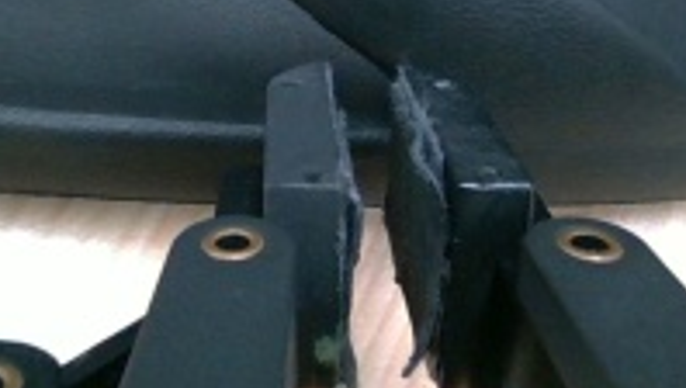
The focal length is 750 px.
Of the spot at pixel (431, 285) and the spot at pixel (8, 185), which is a longer way from the camera?
A) the spot at pixel (8, 185) B) the spot at pixel (431, 285)
A) the spot at pixel (8, 185)
checking depth order, the spot at pixel (472, 161) or the spot at pixel (375, 334) nearer the camera?
A) the spot at pixel (375, 334) B) the spot at pixel (472, 161)
B) the spot at pixel (472, 161)
Find the distance between the spot at pixel (504, 53) and the camera.
A) 9.4 cm B) 17.3 cm
A) 9.4 cm
What is the distance between the camera and the spot at pixel (417, 188)?
A) 4.8 cm B) 8.6 cm
B) 8.6 cm
